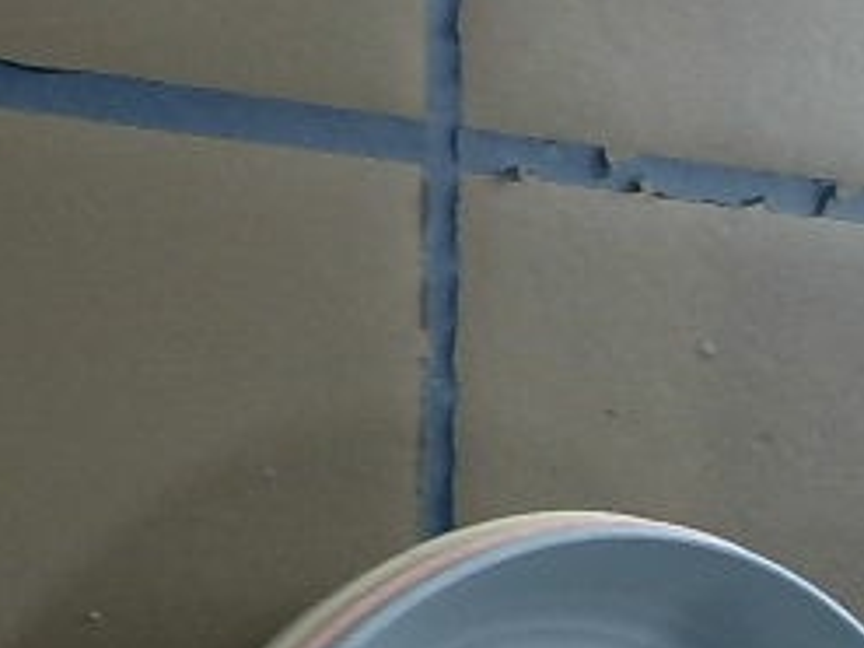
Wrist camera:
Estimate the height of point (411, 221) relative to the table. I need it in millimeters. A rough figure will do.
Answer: 0 millimetres.
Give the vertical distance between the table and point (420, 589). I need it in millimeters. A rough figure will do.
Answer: 35 millimetres.
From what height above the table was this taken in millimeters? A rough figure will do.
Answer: 292 millimetres.
